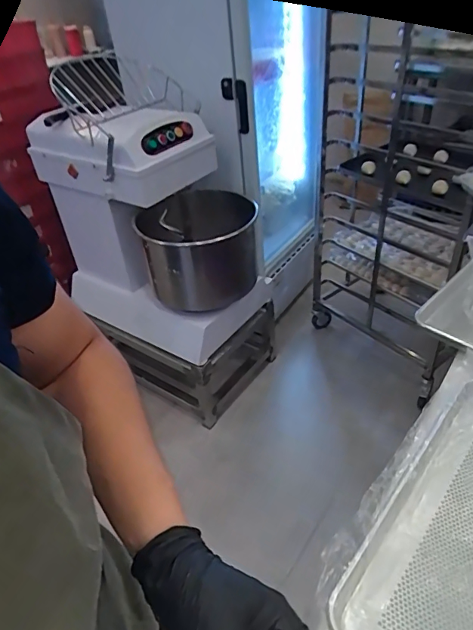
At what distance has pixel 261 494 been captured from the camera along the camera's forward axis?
1682 mm

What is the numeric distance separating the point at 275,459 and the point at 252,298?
63.2 cm

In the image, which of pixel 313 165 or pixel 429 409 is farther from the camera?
pixel 313 165

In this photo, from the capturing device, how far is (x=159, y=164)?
5.071 feet

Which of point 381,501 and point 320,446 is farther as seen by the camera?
point 320,446

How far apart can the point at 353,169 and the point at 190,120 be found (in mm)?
604

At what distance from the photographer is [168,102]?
147.8 centimetres

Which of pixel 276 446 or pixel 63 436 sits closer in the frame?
pixel 63 436

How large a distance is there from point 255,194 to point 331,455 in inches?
39.30

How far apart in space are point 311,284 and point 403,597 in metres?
1.664

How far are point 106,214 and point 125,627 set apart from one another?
1317 mm

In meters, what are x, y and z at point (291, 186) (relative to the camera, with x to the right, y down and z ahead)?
(0.249, -0.586, 2.025)

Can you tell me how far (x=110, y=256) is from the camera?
159.3 centimetres

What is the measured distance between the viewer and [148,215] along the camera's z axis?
1.522 m

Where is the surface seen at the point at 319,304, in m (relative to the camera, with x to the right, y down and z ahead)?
(0.374, -0.049, 2.012)

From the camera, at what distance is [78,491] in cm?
28.0

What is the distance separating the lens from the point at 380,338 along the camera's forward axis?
71.41 inches

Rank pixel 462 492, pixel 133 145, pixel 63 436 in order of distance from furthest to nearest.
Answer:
pixel 133 145
pixel 462 492
pixel 63 436

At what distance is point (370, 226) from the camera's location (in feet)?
6.030

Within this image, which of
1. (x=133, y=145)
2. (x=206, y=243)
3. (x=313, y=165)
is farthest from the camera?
(x=313, y=165)

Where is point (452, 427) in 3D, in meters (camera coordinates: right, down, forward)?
(0.280, 0.146, 0.578)

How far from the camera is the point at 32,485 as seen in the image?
235 millimetres

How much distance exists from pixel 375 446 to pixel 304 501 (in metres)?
0.329
